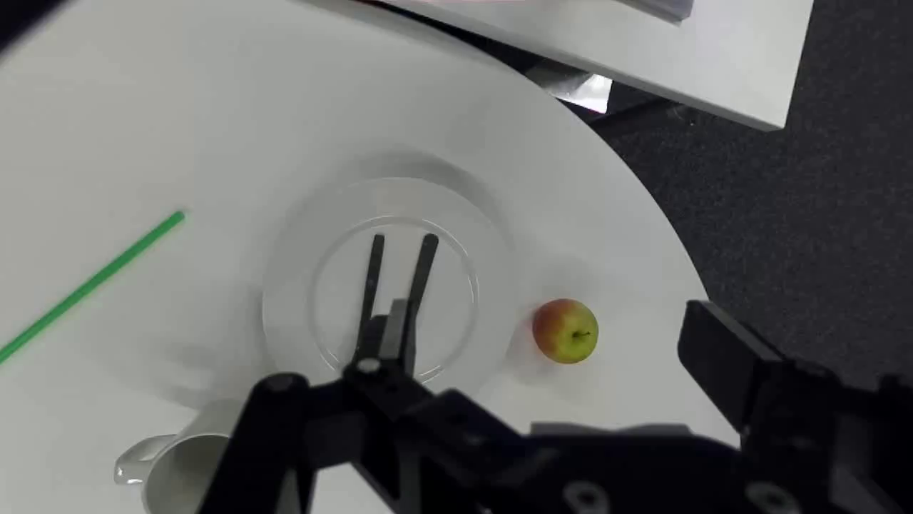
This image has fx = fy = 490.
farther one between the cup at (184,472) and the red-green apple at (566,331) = the red-green apple
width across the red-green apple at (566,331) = 7cm
